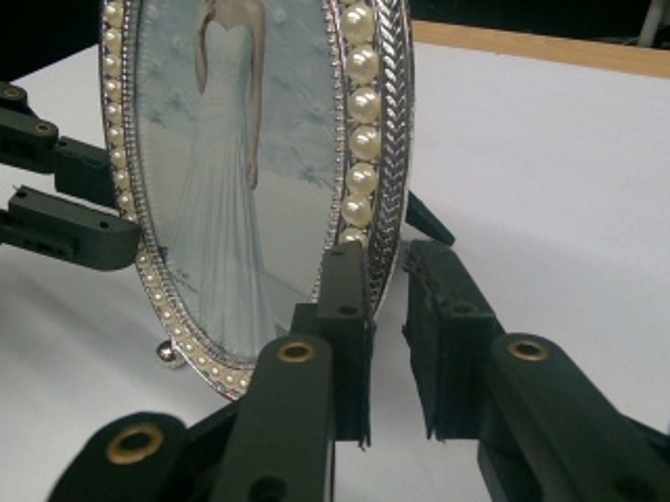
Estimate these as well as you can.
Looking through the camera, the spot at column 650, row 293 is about 18.6 cm away.
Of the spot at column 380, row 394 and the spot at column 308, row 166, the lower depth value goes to the spot at column 308, row 166.
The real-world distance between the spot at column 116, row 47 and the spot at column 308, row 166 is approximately 9.8 cm.
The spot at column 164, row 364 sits 19.1 cm from the camera.
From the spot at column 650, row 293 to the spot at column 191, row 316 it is 18.6 cm.
